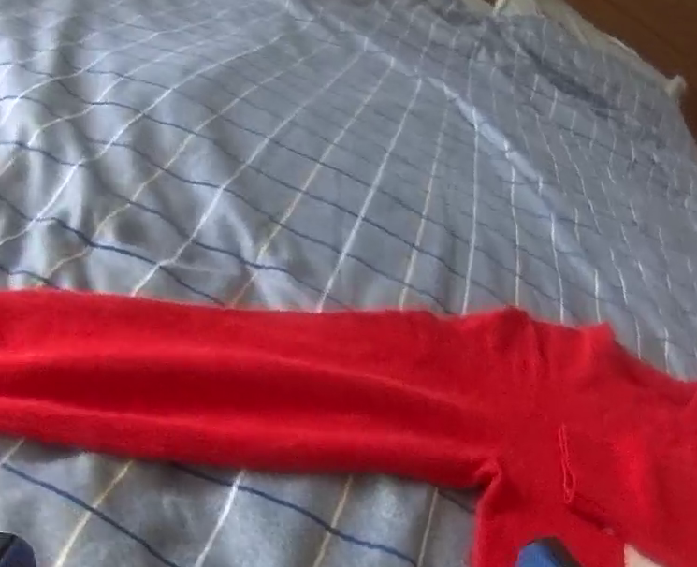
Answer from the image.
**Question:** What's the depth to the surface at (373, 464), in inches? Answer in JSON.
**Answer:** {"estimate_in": 11}

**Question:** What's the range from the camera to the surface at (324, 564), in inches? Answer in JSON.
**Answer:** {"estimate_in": 9}

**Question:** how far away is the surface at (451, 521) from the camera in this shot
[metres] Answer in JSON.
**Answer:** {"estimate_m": 0.28}

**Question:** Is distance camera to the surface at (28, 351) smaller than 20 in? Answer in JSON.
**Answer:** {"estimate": true}

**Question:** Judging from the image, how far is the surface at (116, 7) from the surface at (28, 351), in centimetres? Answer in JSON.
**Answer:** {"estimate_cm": 56}

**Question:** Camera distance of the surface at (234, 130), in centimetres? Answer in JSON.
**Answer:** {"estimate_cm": 48}

